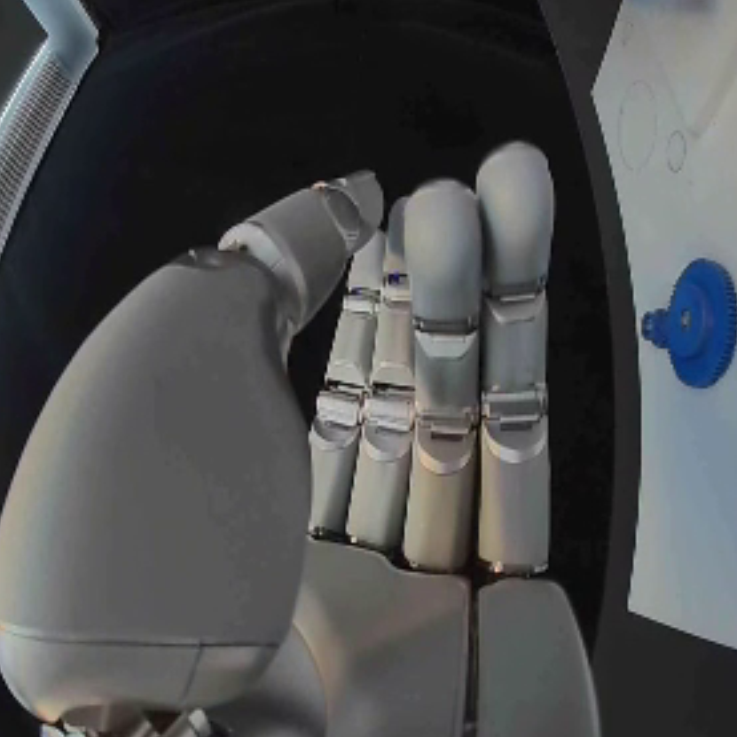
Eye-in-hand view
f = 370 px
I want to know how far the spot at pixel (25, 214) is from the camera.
82.2 cm
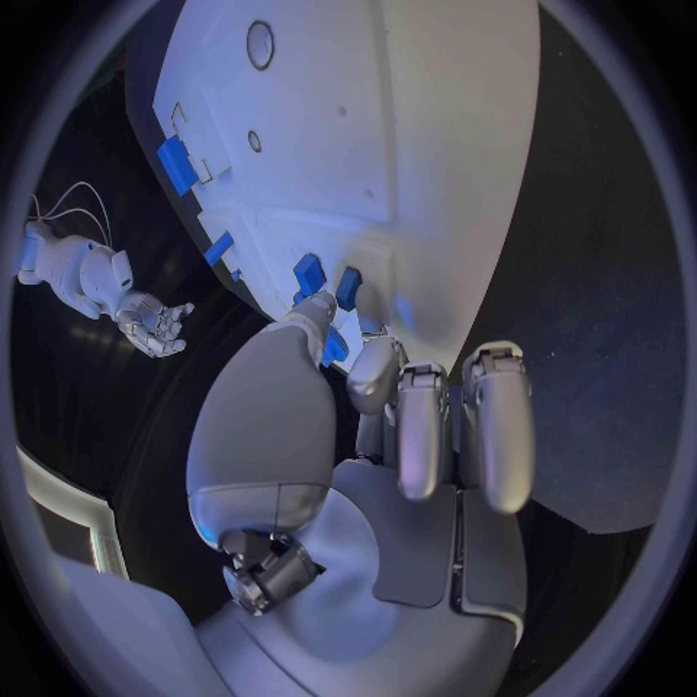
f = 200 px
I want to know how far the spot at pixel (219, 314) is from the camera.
79.0 cm
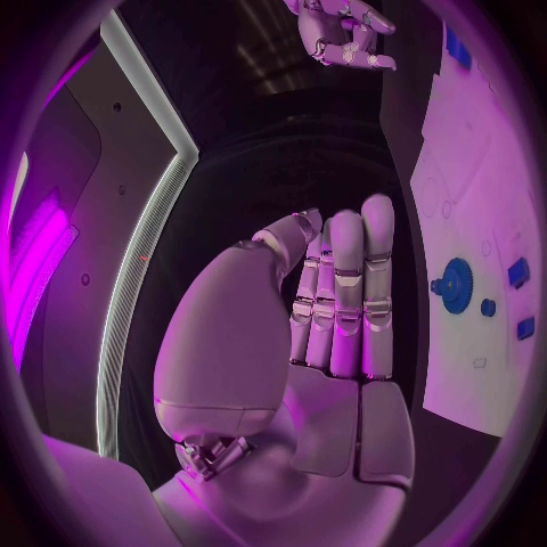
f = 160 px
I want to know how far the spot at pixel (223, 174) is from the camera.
98.5 cm
